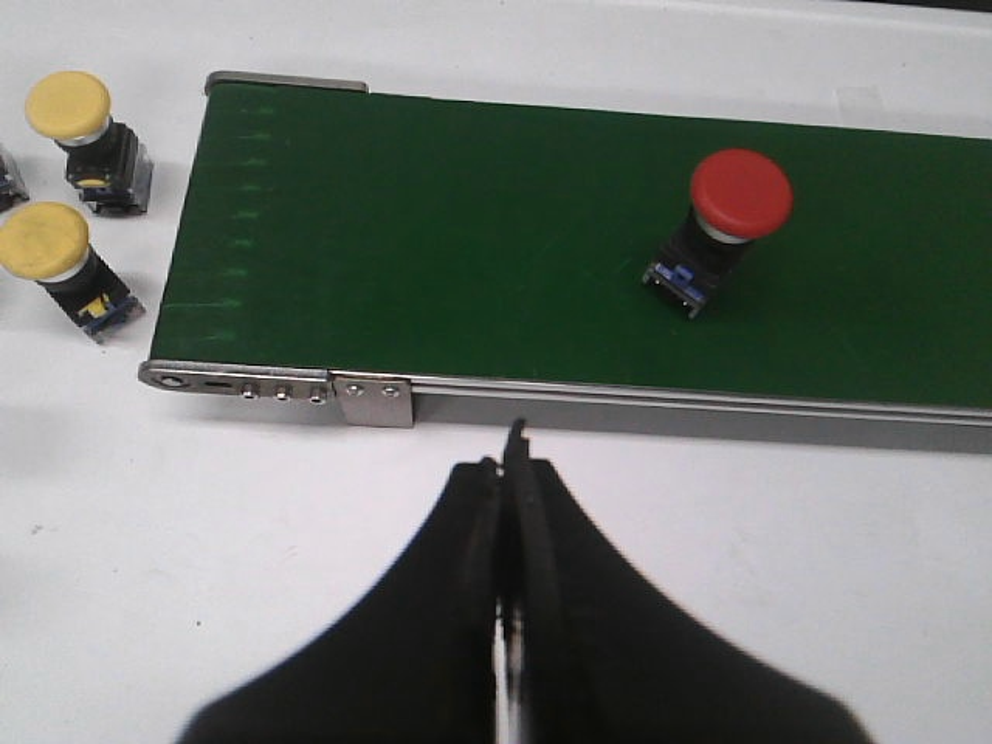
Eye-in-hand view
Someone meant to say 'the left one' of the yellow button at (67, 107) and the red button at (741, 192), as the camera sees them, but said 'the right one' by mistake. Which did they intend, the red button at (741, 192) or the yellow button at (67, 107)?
The yellow button.
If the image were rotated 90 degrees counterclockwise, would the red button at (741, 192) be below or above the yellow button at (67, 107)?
Above.
